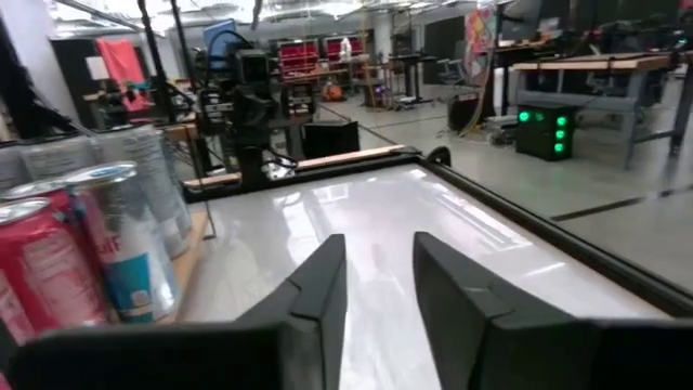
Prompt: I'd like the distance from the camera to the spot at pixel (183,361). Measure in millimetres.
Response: Close to 35 mm.

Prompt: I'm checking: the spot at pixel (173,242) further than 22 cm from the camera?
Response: yes

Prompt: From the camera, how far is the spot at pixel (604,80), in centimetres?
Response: It's roughly 256.1 cm from the lens.

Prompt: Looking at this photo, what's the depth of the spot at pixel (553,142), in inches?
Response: Estimated at 107.9 in.

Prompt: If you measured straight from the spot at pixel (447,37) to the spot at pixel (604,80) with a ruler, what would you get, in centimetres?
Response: ~212.8 cm

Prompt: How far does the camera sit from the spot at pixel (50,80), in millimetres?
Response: The spot at pixel (50,80) sits about 3044 mm away.

